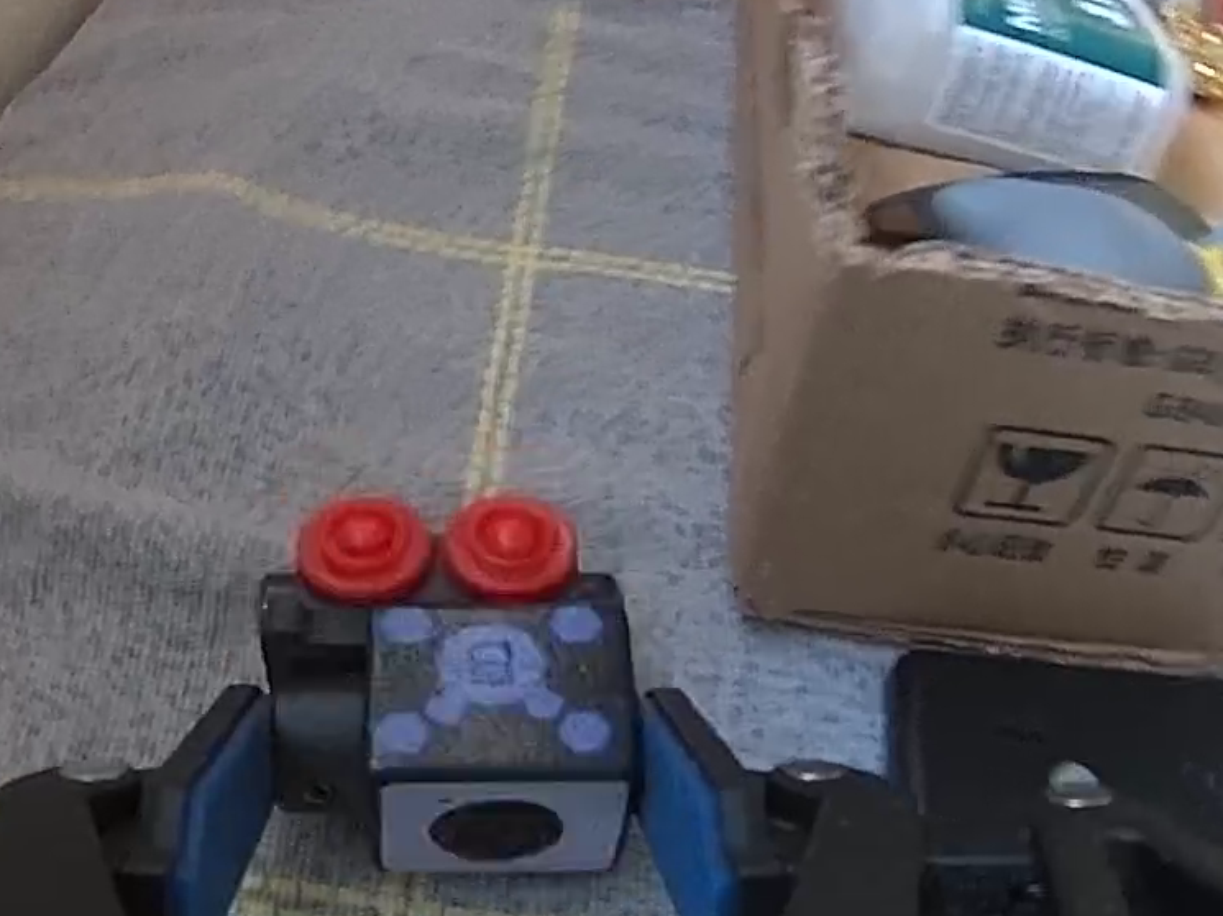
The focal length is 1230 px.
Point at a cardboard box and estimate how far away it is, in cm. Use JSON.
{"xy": [995, 458], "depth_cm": 15.9}
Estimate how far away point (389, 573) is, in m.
0.144
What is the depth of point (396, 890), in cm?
16.5
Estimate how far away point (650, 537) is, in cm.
21.0
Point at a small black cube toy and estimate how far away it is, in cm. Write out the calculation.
Location: (448, 688)
Endpoints: (270, 686), (633, 682)
Apparent span = sqrt((633 - 270)**2 + (686 - 682)**2) = 363 px
Physical span ~ 4.3 cm
Depth = focal length * physical span / apparent span = 1230 * 4.3 / 363 = 14.6 cm
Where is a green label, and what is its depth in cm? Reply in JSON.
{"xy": [1031, 0], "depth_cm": 24.9}
